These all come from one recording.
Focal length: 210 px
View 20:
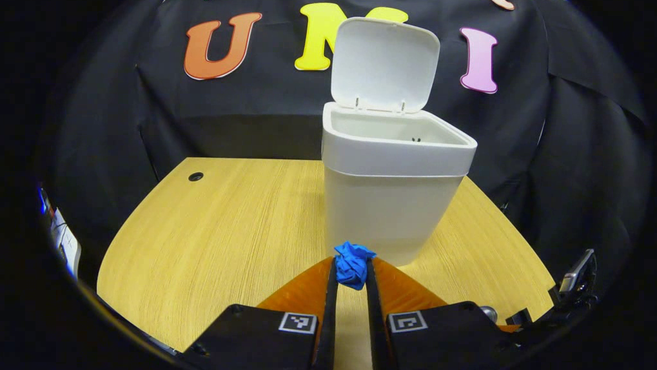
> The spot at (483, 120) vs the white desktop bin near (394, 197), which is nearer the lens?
Going with the white desktop bin near (394, 197).
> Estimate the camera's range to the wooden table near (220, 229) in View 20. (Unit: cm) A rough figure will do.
The depth is 38 centimetres.
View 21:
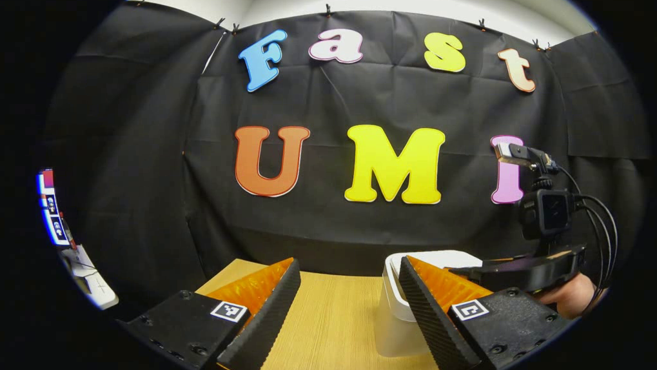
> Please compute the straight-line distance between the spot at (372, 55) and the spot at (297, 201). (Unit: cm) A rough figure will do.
roughly 65 centimetres
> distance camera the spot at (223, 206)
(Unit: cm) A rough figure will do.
Around 70 centimetres.
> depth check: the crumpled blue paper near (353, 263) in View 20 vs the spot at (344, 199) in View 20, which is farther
The spot at (344, 199) in View 20, it's more distant.
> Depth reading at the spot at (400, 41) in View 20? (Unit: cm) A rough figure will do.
23 centimetres or so.
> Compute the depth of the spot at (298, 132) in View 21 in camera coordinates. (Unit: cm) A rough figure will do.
The depth is 66 centimetres.
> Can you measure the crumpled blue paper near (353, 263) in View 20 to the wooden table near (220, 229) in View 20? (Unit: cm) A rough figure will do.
roughly 34 centimetres
